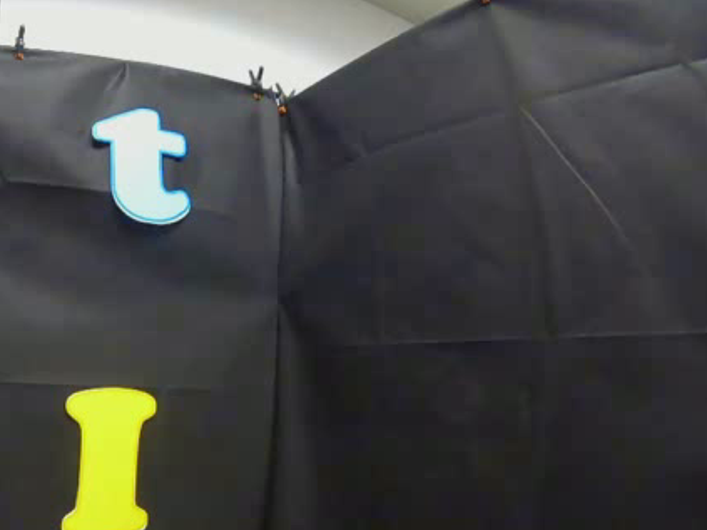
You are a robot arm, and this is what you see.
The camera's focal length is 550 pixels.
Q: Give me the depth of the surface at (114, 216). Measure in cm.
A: ~53.7 centimetres.
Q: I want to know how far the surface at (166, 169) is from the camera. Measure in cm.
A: ~59.1 centimetres.
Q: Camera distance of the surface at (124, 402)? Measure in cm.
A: ~49.6 centimetres.
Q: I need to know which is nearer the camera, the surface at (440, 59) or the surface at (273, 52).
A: The surface at (440, 59).
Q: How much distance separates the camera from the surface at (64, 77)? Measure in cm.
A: ~54.8 centimetres.
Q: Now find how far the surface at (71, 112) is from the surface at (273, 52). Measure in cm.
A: ~37.5 centimetres.
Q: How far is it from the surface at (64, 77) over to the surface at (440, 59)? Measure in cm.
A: ~42.7 centimetres.
